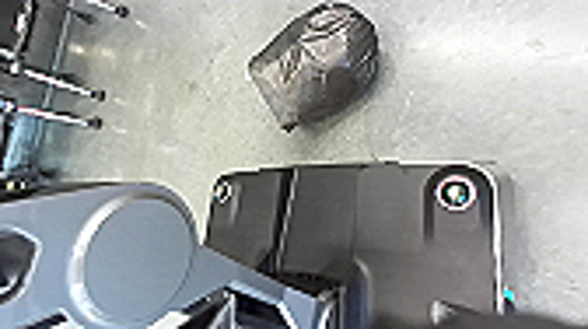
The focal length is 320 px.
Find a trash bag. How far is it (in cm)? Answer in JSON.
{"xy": [313, 71], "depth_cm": 79.5}
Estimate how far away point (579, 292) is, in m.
0.60
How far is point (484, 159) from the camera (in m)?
0.73
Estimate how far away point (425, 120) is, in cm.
81.1
